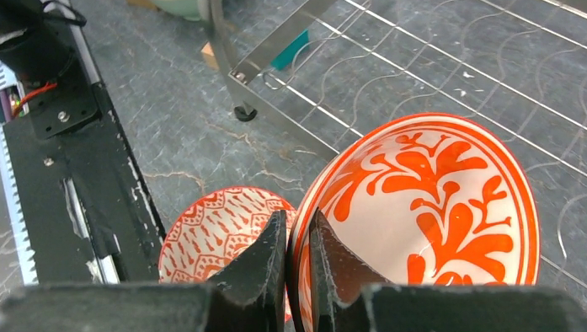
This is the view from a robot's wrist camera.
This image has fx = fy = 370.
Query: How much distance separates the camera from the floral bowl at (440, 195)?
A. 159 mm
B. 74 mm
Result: A
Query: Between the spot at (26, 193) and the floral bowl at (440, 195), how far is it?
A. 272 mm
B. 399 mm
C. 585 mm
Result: B
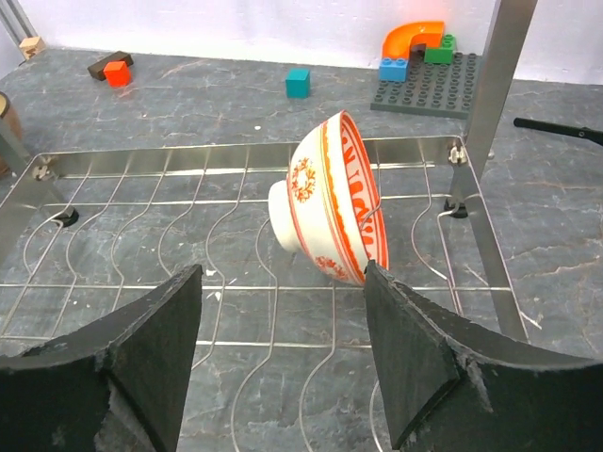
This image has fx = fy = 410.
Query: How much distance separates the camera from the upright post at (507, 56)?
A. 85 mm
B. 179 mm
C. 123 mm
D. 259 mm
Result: D
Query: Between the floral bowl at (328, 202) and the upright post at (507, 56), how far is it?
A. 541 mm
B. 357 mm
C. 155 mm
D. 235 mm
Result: C
